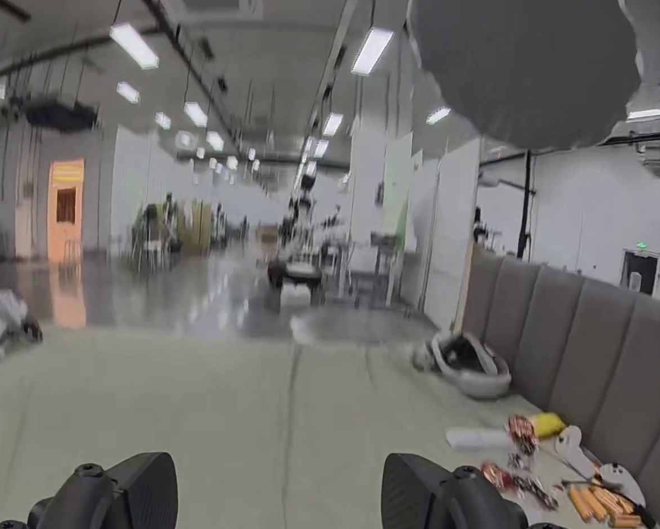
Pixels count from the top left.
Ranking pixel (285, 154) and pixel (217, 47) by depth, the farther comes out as pixel (285, 154).
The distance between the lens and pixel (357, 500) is 0.38 m.
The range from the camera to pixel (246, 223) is 6.99 m.
